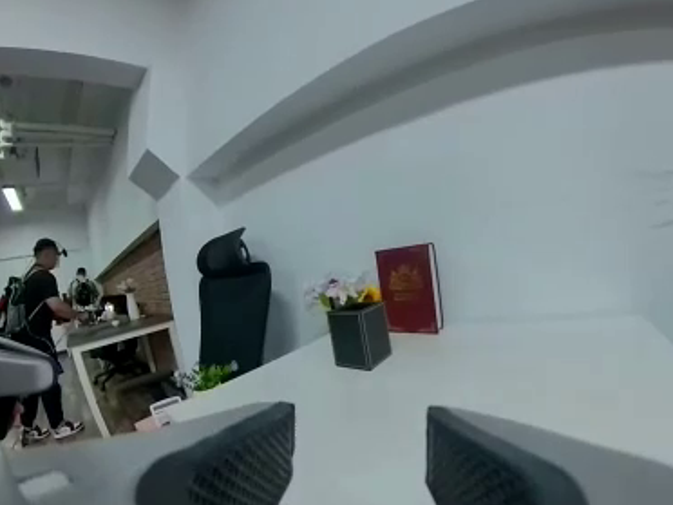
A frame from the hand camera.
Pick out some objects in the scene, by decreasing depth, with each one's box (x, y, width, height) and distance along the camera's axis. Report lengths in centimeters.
1. black office chair: [90, 293, 60, 98]; 239.1 cm
2. black office chair: [197, 228, 74, 148]; 98.9 cm
3. green potted plant: [174, 362, 65, 34]; 86.0 cm
4. red book: [376, 243, 67, 92]; 67.1 cm
5. flower bouquet: [304, 277, 87, 94]; 55.6 cm
6. dark gray flower pot: [327, 302, 64, 69]; 50.2 cm

